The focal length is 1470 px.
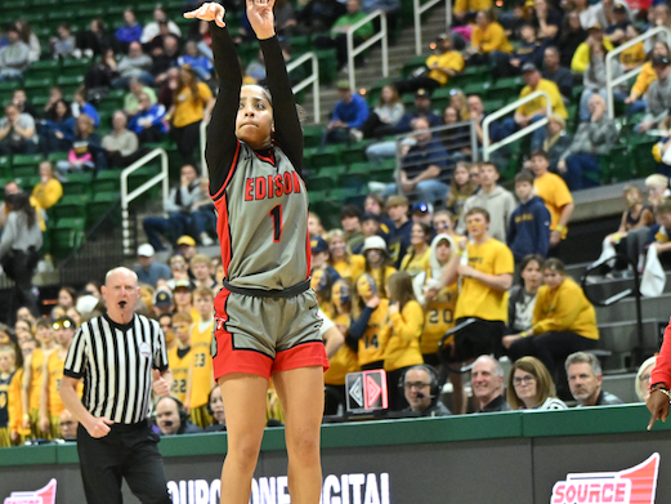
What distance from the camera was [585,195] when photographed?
560 inches

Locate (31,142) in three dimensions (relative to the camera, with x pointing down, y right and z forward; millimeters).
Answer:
(-1565, -4334, 20728)

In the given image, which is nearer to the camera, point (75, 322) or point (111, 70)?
point (75, 322)

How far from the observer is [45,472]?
11.3 m

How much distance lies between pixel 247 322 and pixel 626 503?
3131mm

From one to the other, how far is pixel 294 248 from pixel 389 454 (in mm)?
3558

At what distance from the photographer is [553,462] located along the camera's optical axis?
8.40 metres

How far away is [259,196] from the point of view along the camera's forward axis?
5.85m

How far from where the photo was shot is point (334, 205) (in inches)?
600

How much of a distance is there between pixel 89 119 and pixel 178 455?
10740 millimetres

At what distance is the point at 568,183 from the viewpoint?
14376 mm

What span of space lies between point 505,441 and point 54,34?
1778 centimetres

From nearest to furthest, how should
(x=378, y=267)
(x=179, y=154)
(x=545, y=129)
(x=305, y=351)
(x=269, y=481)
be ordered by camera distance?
(x=305, y=351)
(x=269, y=481)
(x=378, y=267)
(x=545, y=129)
(x=179, y=154)

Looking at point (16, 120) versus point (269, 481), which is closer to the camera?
point (269, 481)

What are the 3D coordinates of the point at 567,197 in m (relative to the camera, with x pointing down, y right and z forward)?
(-0.48, 2.05, 13.21)

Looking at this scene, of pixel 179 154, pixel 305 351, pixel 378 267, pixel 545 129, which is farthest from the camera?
pixel 179 154

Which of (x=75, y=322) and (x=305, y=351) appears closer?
(x=305, y=351)

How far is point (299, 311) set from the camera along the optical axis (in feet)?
19.3

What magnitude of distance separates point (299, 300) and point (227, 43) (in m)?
1.06

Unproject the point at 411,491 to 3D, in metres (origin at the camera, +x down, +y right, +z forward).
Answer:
(1.47, 0.46, 9.02)

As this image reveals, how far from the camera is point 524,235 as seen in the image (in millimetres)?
12604

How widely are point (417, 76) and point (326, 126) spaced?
140 cm

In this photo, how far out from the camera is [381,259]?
12487mm
